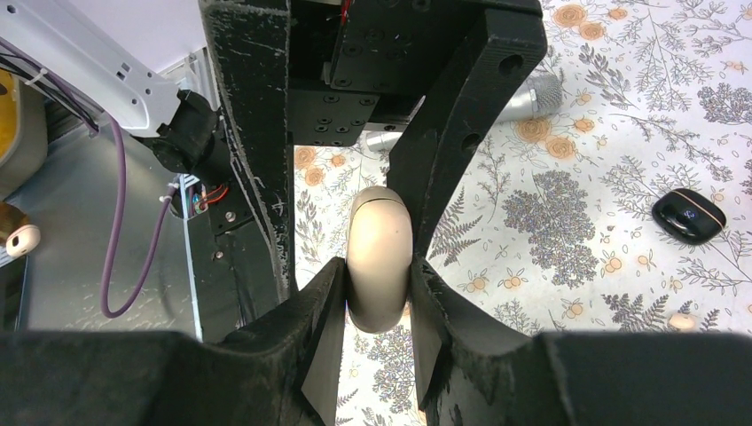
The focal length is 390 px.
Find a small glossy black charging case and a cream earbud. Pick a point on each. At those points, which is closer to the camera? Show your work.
Small glossy black charging case: at (690, 217), depth ≈ 35.0 cm
Cream earbud: at (379, 237), depth ≈ 12.8 cm
Compare the depths: 12.8 < 35.0
Answer: cream earbud
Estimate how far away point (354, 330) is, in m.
0.424
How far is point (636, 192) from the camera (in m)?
0.393
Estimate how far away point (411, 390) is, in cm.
38.3
